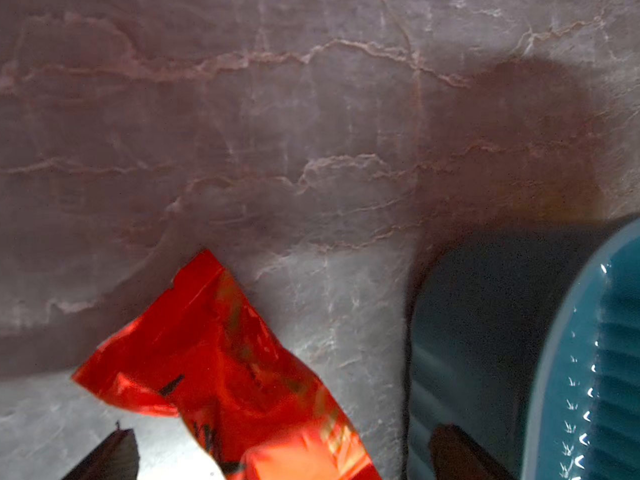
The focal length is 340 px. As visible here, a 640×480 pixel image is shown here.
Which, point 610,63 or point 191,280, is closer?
point 191,280

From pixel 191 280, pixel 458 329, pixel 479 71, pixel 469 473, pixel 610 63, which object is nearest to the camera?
pixel 469 473

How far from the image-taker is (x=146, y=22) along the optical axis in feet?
0.332

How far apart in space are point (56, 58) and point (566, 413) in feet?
0.980

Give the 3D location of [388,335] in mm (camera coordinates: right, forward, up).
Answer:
(30, 157, -41)

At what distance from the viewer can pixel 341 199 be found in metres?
0.139

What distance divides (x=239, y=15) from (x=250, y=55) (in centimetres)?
1.2

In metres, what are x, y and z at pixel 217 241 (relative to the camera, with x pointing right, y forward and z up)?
(-0.037, 0.118, 0.000)

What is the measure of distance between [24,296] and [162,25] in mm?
89

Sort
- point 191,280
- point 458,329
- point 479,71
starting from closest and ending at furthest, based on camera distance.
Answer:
point 191,280 < point 458,329 < point 479,71

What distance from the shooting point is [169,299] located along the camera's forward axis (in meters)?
0.102

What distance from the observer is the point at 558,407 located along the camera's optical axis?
0.705 ft

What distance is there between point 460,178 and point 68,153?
15.6 centimetres

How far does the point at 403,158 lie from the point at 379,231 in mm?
31

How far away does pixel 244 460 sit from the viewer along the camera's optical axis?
81 millimetres

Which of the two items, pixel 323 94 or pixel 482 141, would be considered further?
pixel 482 141

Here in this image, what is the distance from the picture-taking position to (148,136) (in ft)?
0.343

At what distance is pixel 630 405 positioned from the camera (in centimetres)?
21.0

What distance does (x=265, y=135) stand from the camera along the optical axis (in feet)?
0.400

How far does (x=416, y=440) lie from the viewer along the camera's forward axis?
0.152 meters

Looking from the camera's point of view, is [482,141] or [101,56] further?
[482,141]

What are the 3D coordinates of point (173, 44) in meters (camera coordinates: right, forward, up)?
(-0.047, 0.105, 0.058)

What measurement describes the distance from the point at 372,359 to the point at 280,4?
0.137 meters
